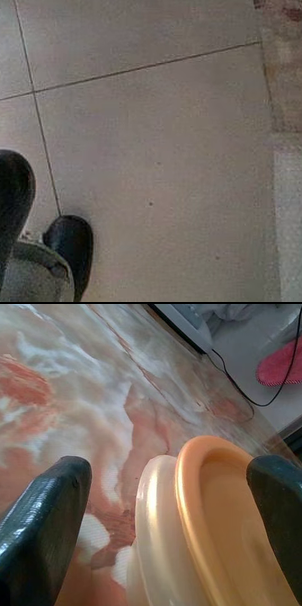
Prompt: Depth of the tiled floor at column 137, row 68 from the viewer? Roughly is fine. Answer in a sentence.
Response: The distance from the camera to the tiled floor at column 137, row 68 is 64 cm.

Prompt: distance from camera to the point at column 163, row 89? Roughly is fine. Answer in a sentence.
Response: Seen from the camera, the point at column 163, row 89 lies at a depth of 64 cm.

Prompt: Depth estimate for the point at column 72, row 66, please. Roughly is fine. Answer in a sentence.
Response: The distance between the lens and the point at column 72, row 66 is 63 cm.

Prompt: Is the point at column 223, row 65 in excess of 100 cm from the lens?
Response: no

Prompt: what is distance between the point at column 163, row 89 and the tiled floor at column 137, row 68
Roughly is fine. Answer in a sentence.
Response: The distance of the point at column 163, row 89 from the tiled floor at column 137, row 68 is about 5 cm.

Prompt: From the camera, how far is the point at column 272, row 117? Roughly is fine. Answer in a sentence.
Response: Seen from the camera, the point at column 272, row 117 lies at a depth of 66 cm.

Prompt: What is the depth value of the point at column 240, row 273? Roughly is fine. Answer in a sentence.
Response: Measured from the camera, the point at column 240, row 273 is 66 cm away.

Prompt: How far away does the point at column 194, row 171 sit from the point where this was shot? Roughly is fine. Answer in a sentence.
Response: The point at column 194, row 171 has a depth from the camera of 65 cm.

